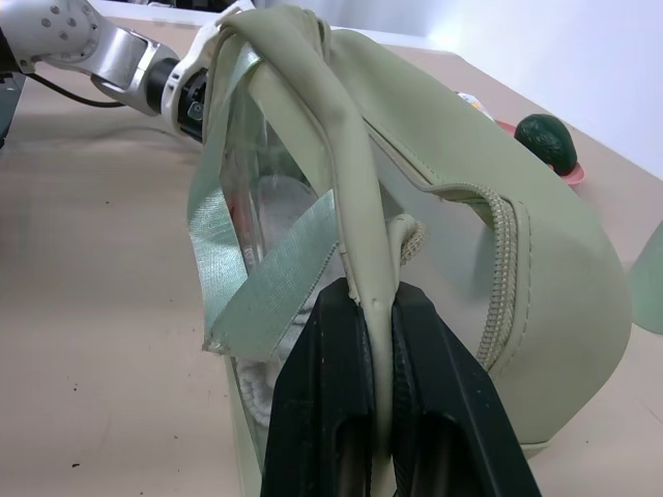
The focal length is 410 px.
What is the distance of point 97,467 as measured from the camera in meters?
0.174

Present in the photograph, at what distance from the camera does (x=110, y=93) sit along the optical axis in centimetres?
34.1

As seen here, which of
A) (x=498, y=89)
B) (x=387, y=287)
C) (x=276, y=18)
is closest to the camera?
(x=387, y=287)

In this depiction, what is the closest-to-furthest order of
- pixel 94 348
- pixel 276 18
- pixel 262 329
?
pixel 262 329 → pixel 276 18 → pixel 94 348

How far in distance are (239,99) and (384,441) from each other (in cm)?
16.5

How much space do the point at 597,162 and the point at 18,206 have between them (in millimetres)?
675

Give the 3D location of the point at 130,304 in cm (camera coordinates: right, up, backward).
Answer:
(-11.6, -3.3, -24.0)

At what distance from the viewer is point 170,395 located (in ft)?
0.671

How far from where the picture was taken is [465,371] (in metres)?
0.065

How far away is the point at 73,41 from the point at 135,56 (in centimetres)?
4.3

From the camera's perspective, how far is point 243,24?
171 millimetres

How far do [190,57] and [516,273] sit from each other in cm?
31.1

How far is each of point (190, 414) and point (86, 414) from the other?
47 mm

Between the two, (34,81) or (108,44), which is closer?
(108,44)

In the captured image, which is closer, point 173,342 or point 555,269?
point 555,269

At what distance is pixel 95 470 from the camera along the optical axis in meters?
0.173

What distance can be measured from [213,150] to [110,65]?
7.58 inches

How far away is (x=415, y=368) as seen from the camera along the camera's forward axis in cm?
6.4

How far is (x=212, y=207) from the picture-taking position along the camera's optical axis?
0.201m

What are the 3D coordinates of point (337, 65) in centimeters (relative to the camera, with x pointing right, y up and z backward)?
(0.5, 8.0, -17.8)

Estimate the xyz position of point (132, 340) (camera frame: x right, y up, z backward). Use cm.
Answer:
(-10.7, -5.0, -22.3)

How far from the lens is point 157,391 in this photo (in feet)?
0.670

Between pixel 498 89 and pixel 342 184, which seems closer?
pixel 342 184
